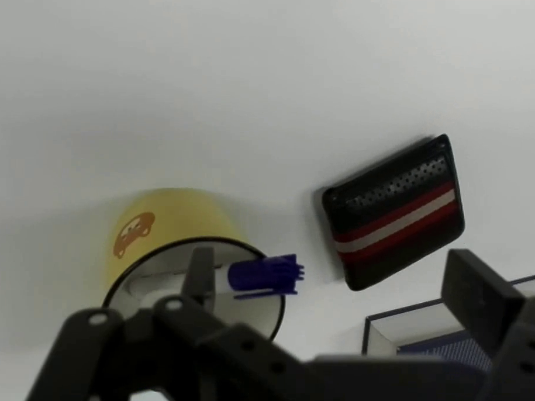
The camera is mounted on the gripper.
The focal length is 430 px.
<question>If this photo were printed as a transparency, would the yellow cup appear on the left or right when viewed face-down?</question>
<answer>Right</answer>
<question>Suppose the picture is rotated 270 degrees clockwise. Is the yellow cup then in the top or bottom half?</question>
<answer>Bottom</answer>
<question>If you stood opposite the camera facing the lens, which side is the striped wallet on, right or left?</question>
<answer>Left</answer>
